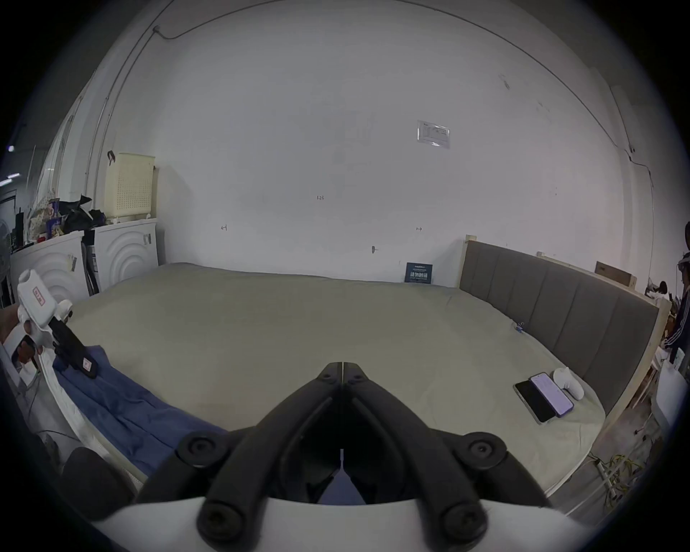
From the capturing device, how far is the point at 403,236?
1.185m

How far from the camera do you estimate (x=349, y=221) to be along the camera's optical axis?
1.165m

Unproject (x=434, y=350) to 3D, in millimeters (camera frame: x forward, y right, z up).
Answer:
(533, 261, -216)

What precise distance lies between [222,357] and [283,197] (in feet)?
3.195

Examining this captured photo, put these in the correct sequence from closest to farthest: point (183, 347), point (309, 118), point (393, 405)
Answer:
1. point (393, 405)
2. point (183, 347)
3. point (309, 118)

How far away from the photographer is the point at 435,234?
1.176 meters

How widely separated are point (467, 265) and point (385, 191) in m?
0.660

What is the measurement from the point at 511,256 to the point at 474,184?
25.49 inches

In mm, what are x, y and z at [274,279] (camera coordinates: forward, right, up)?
(1085, -393, -15)

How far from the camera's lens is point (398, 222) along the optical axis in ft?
3.820

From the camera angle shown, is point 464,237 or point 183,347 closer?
point 183,347

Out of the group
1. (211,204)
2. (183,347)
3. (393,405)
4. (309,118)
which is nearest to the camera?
(393,405)

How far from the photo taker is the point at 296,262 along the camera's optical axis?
1223 mm

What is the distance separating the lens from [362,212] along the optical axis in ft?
3.780

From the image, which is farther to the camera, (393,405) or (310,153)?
(310,153)

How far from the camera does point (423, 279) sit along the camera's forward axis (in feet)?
4.095

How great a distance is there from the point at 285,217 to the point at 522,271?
1.249 meters

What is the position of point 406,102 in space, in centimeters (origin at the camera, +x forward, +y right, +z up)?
(95.7, 39.4, 111.0)

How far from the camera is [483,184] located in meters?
1.073

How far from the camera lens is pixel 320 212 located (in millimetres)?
1152

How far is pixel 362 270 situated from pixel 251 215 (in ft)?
2.537

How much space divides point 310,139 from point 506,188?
1.376 m

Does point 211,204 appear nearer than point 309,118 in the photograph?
No
